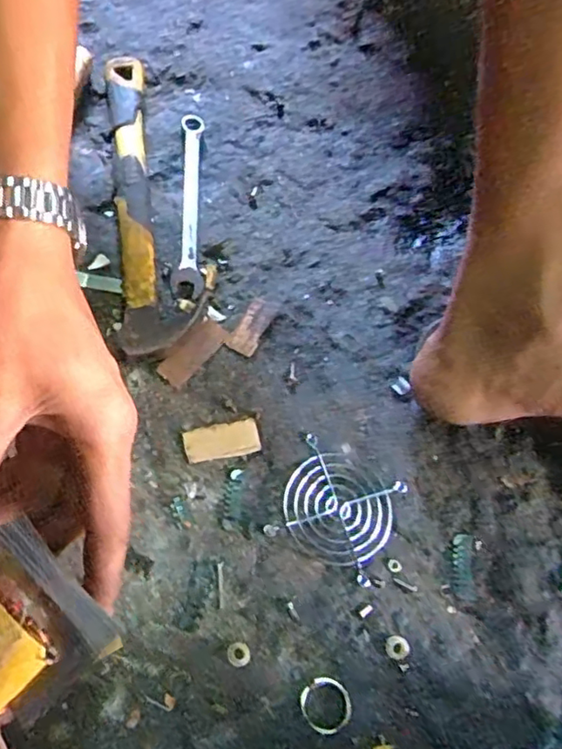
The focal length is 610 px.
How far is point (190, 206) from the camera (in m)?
0.50
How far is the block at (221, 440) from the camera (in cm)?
43.2
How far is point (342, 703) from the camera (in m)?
0.39
